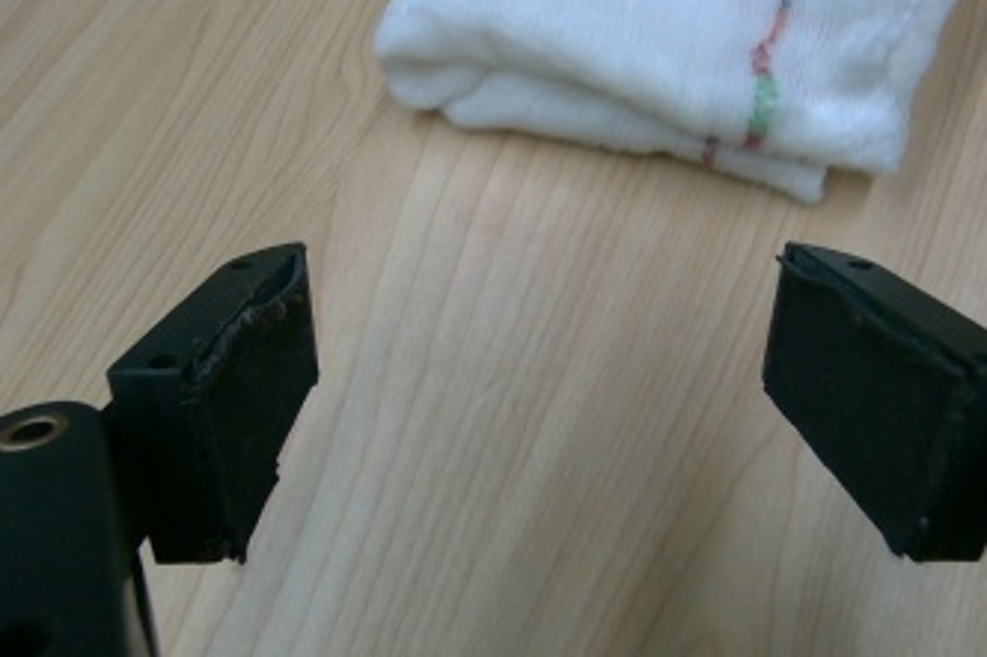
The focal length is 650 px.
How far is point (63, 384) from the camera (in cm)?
18.7
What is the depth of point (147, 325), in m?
0.189
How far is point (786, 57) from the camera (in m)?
0.145
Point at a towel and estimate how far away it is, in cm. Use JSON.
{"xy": [729, 54], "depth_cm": 14.7}
